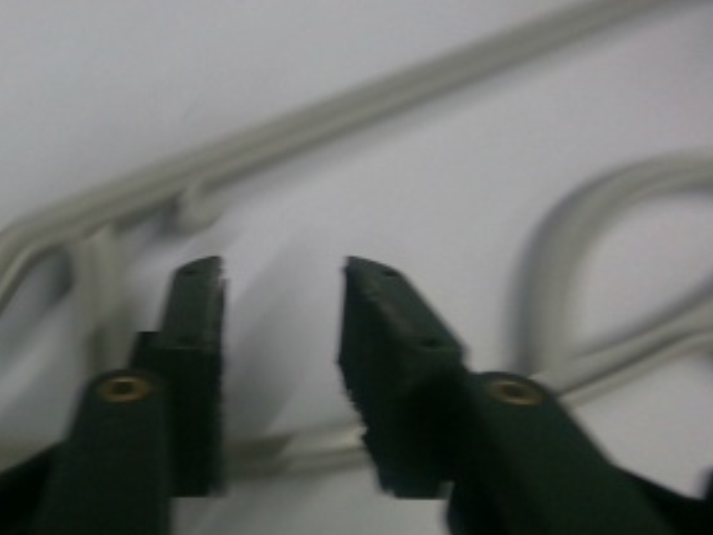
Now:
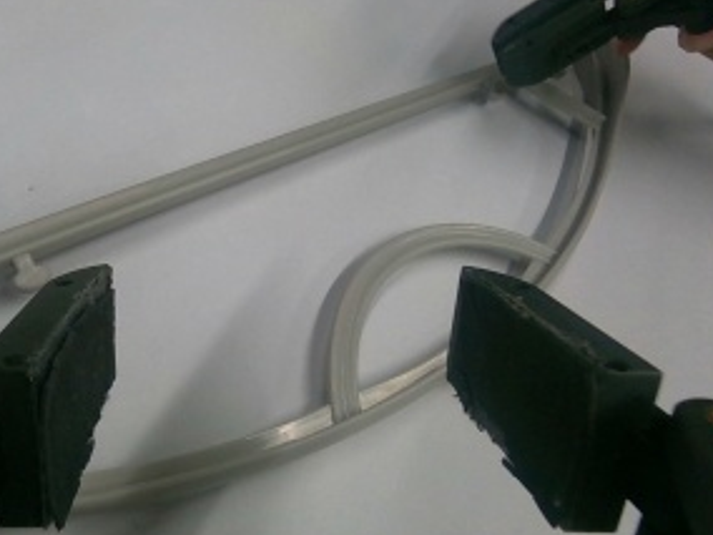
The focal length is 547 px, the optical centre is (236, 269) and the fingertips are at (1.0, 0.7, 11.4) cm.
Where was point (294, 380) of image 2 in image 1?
[493, 340]
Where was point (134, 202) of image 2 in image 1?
[301, 128]
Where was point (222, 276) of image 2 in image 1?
[404, 214]
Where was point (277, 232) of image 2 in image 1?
[466, 163]
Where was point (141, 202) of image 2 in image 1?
[311, 127]
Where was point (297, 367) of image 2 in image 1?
[495, 325]
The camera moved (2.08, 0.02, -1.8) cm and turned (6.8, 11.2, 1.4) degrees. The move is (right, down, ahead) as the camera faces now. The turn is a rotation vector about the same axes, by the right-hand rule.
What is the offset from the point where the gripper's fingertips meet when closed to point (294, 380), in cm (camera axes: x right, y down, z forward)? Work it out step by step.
In image 1: (493, 340)
Lens distortion: small
Without the rotation = (493, 340) rotated by (-6.8, -11.2, -1.4) degrees = (378, 395)
Shift in x = 378 - 294 = 84 px
Pixels from centre = 378 - 236 = 142 px
Depth = (focal length × move right - pixels from centre × move ahead) / shift = (547 × 2.08 - 142 × (-1.8)) / 84 = (1137.76 - (-255.6)) / 84 = 1393.36 / 84 = 16.6 cm
Right of the camera = (x - centre x) × depth / focal length = (294 - 236) × 16.6 / 547 = 1.8 cm
Down from the camera = (y - centre y) × depth / focal length = (380 - 269) × 16.6 / 547 = 3.4 cm
Offset = (right, down, depth) - fingertips = (1.8, 3.4, 16.6) - (1.0, 0.7, 11.4) = (0.8, 2.7, 5.2) cm
Is that point where the fingertips would close? no
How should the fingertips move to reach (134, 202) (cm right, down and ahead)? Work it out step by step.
In image 1: (301, 128)
Lens distortion: small
Without the rotation = (301, 128) rotated by (-6.8, -11.2, -1.4) degrees = (191, 196)
Shift in x = 191 - 134 = 57 px
Pixels from centre = 191 - 236 = -45 px
Depth = (focal length × move right - pixels from centre × move ahead) / shift = (547 × 2.08 - (-45) × (-1.8)) / 57 = (1137.76 - 81) / 57 = 1056.76 / 57 = 18.5 cm
Right of the camera = (x - centre x) × depth / focal length = (134 - 236) × 18.5 / 547 = -3.4 cm
Down from the camera = (y - centre y) × depth / focal length = (202 - 269) × 18.5 / 547 = -2.3 cm
Offset = (right, down, depth) - fingertips = (-3.4, -2.3, 18.5) - (1.0, 0.7, 11.4) = (-4.4, -3.0, 7.1) cm
Is that point where the fingertips would close? no
